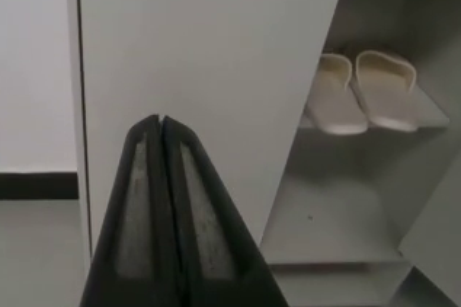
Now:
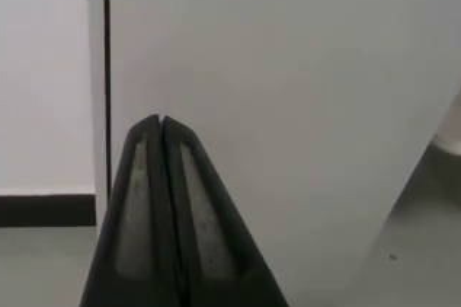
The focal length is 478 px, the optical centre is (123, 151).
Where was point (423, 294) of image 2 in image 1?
[330, 242]
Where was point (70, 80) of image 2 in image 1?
[66, 80]
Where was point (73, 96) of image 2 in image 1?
[68, 93]
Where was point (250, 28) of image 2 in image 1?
[172, 51]
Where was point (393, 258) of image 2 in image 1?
[311, 217]
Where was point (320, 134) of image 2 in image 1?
[225, 116]
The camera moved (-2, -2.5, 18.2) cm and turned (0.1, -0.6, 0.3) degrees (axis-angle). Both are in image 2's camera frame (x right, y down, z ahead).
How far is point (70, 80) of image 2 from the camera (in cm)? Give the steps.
Match in image 1: (66, 80)
Lens distortion: small
With the camera's turn undone = (66, 80) rotated by (-0.1, 0.6, -0.3) degrees = (71, 81)
Shift in x = 71 - 70 = 1 px, too small to triangulate
Depth by eye ≈ 60.5 cm
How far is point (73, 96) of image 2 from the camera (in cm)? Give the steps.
Match in image 1: (68, 93)
Lens distortion: small
With the camera's turn undone = (68, 93) rotated by (-0.1, 0.6, -0.3) degrees = (73, 94)
Shift in y = 94 - 96 = -2 px, too small to triangulate
Depth by eye ≈ 62.1 cm
